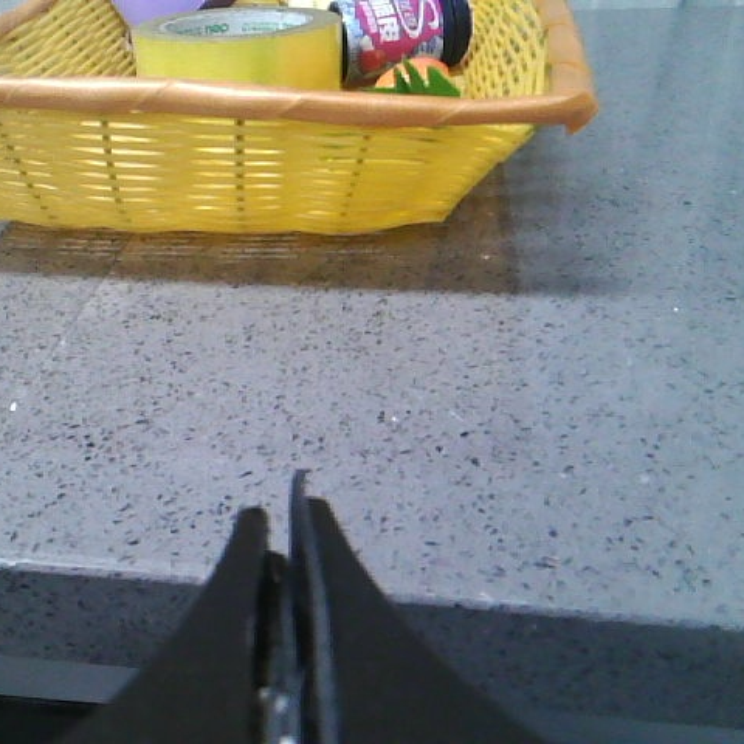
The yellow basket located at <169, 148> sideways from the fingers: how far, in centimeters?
3.9 cm left

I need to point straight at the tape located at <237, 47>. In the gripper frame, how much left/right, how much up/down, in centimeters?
2.1 cm left; 7.9 cm up

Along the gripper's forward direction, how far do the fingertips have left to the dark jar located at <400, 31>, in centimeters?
Approx. 38.9 cm

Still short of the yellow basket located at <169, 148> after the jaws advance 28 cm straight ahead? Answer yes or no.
No

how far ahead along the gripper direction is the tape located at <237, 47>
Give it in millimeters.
Approx. 294 mm

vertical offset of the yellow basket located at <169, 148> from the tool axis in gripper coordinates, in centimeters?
4.5 cm up

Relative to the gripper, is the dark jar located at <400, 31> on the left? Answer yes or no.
No

